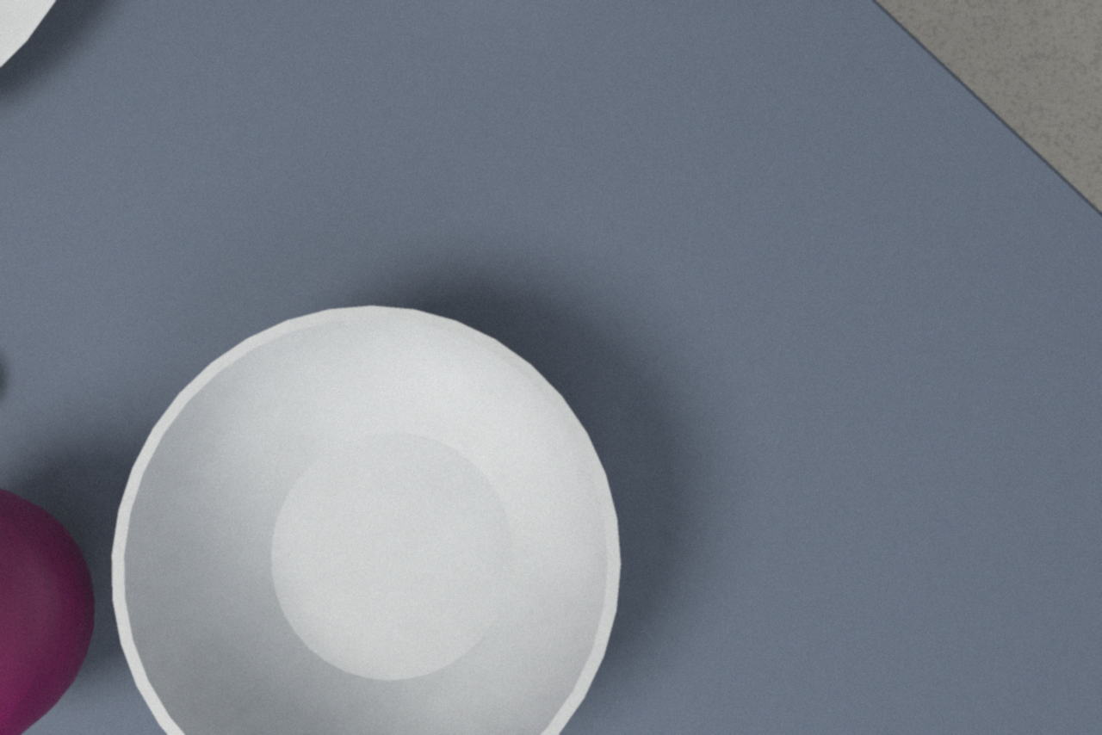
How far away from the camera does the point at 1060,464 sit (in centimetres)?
28.9

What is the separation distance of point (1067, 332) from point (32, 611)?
27.0 cm

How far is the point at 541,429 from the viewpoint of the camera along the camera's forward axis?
0.28 meters

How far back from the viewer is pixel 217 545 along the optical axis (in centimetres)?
28.9

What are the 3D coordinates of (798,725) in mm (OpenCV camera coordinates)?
(64, 93, 285)

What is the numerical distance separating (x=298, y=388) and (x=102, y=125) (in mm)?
105

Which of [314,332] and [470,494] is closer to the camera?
[314,332]

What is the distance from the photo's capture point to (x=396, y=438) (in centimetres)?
29.8

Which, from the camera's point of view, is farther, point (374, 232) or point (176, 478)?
point (374, 232)

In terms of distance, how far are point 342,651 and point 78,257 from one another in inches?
5.36

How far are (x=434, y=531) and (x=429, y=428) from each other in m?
0.03

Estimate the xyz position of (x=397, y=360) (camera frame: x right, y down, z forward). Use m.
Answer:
(-0.040, -0.002, 0.285)

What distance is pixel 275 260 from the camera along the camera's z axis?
311 millimetres

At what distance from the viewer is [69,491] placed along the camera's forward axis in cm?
30.6

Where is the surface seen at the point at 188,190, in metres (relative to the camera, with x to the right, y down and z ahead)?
(-0.105, -0.051, 0.316)

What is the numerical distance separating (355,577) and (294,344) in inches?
2.58

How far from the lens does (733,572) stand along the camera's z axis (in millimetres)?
291

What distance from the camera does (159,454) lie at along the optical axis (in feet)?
0.89

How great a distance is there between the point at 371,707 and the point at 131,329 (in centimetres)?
12.6

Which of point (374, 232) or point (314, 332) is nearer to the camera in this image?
point (314, 332)

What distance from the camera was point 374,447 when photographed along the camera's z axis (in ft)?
0.98
